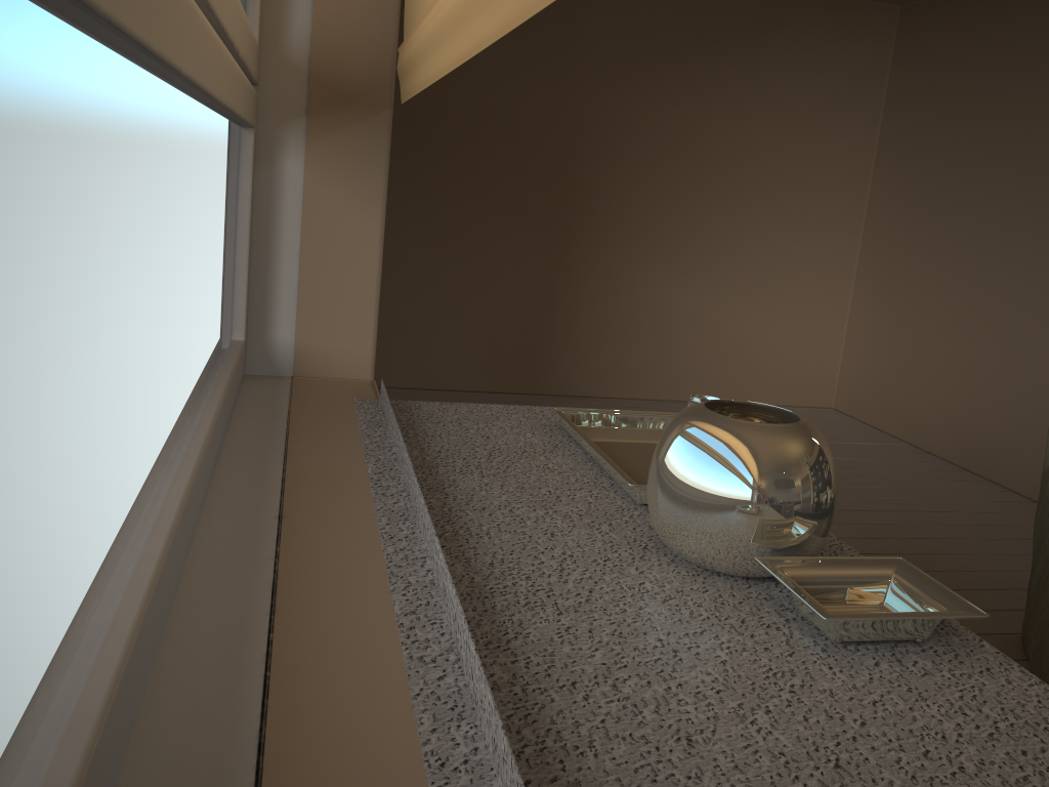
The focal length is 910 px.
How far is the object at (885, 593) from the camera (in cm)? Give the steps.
Edges: (757, 558), (987, 615)
Real span ≈ 26.2 cm
Span in pixels = √((987 - 757)² + (615 - 558)²) = 237 px
Distance from the camera = focal length × real span / span in pixels = 910 × 26.2 / 237 = 100.6 cm
